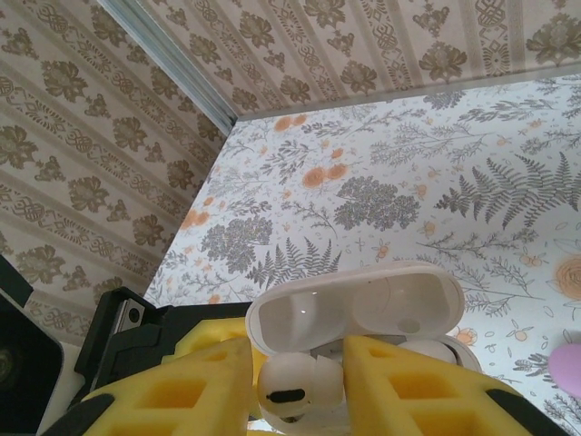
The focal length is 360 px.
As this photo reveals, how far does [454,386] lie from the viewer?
0.065 m

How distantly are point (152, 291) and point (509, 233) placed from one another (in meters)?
0.571

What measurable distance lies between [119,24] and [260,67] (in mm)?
274

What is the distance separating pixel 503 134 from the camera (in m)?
0.442

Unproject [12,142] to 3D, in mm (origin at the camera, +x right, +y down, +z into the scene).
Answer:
(-438, -118, 546)

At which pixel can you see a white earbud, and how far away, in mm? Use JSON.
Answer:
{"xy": [290, 381], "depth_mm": 86}

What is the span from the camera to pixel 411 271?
99mm

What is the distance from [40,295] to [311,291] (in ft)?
2.164

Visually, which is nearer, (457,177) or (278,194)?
(457,177)

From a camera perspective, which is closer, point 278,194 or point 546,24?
point 546,24

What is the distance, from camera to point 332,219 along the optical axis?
0.515m

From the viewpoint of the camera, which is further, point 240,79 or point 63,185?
point 240,79

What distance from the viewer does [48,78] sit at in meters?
0.578

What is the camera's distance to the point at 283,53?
635mm

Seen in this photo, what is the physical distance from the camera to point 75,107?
61.2 centimetres

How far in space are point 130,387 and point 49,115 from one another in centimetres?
66.9

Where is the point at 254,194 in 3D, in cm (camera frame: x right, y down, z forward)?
(-6.9, -4.1, 63.8)

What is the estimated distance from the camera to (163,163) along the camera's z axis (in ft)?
2.466
